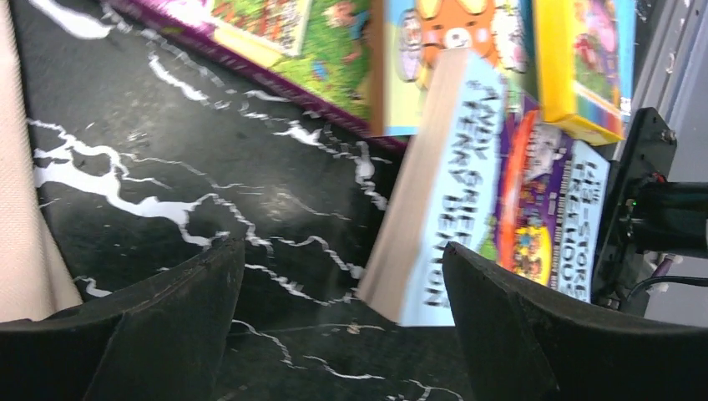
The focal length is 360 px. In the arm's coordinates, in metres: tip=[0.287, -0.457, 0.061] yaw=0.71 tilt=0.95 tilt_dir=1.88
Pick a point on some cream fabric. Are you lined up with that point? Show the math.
Cream fabric: pixel (37, 288)
Where the gripper would land if lowered straight down: (304, 236)
Error right in the picture ≈ -0.107 m
Error up in the picture ≈ -0.014 m
Picture right, in the arm's axes = (cos(yaw), sin(yaw)) = (cos(0.71), sin(0.71)) = (0.758, 0.652)
Picture up, in the arm's axes = (-sin(yaw), cos(yaw)) = (-0.652, 0.758)
Move = error right × picture right + error up × picture up = -0.107 × (0.758, 0.652) + (-0.014) × (-0.652, 0.758) = (-0.072, -0.080) m
Target = tip + move = (0.287, -0.457) + (-0.072, -0.080) = (0.215, -0.537) m
Distance to move = √((-0.072)² + (-0.080)²) = 0.108 m
Lined up (within 0.02 m)? 0.108 ≥ 0.02, so no
